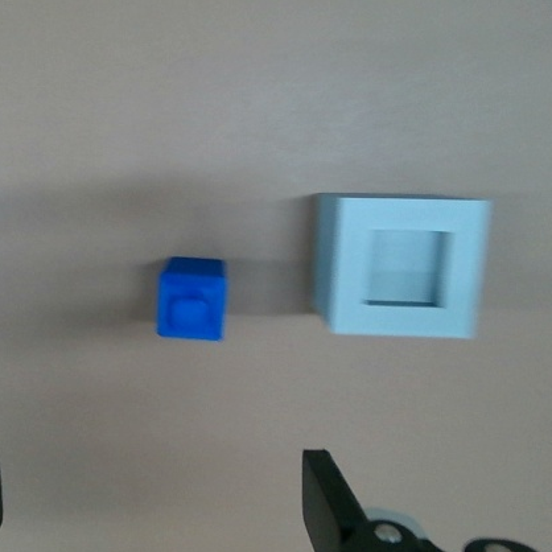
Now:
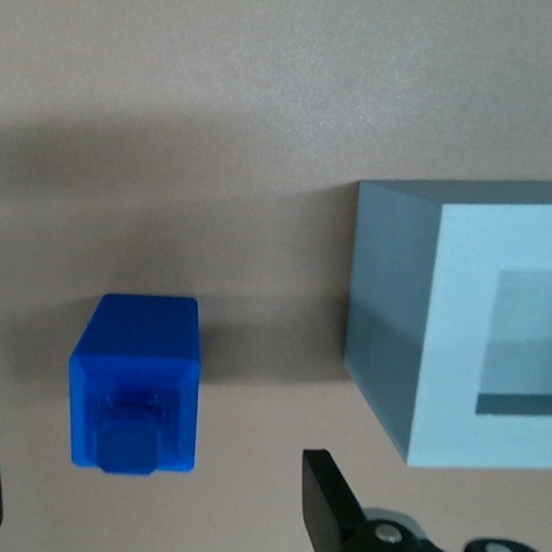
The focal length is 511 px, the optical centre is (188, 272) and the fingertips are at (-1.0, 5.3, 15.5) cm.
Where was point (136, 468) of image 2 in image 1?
[193, 328]
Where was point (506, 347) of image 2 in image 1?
[381, 275]
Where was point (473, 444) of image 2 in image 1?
[367, 321]
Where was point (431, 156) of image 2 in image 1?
[359, 179]
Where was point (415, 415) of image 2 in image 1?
[335, 306]
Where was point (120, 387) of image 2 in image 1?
[184, 291]
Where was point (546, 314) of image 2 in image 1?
[402, 257]
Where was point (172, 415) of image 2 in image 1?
[211, 306]
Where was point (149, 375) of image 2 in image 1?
[200, 285]
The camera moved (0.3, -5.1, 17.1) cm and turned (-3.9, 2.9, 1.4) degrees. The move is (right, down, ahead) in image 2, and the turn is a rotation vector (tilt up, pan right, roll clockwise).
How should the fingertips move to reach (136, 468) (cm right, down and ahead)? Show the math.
Same point in image 1: (193, 328)
Lens distortion: small
Corrected for the turn = (193, 328) rotated by (3.9, -2.9, -1.4) degrees = (168, 293)
Shift in y = 293 − 468 = -175 px
Pixels from centre = 293 − 272 = 21 px
Depth = (focal length × move down − pixels from centre × move ahead) / shift = (511 × (-5.1) − 21 × 17.1) / (-175) = (-2606.1 − 359.1) / (-175) = -2965.2 / (-175) = 16.9 cm
Right of the camera = (x − centre x) × depth / focal length = (136 − 188) × 16.9 / 511 = -1.7 cm
Down from the camera = (y − centre y) × depth / focal length = (468 − 272) × 16.9 / 511 = 6.5 cm
Offset = (right, down, depth) − fingertips = (-1.7, 6.5, 16.9) − (-1.0, 5.3, 15.5) = (-0.7, 1.2, 1.4) cm
Between the fingers? maybe
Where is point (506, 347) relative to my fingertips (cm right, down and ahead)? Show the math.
Same point in image 1: (381, 275)
Lens distortion: small
Corrected for the turn = (381, 275) rotated by (3.9, -2.9, -1.4) degrees = (352, 236)
Shift in x = 352 − 506 = -154 px
Pixels from centre = 352 − 188 = 164 px
Depth = (focal length × move right − pixels from centre × move ahead) / shift = (511 × 0.3 − 164 × 17.1) / (-154) = (153.3 − 2804.4) / (-154) = -2651.1 / (-154) = 17.2 cm
Right of the camera = (x − centre x) × depth / focal length = (506 − 188) × 17.2 / 511 = 10.7 cm
Down from the camera = (y − centre y) × depth / focal length = (347 − 272) × 17.2 / 511 = 2.5 cm
Offset = (right, down, depth) − fingertips = (10.7, 2.5, 17.2) − (-1.0, 5.3, 15.5) = (11.7, -2.8, 1.7) cm
Between the fingers? no
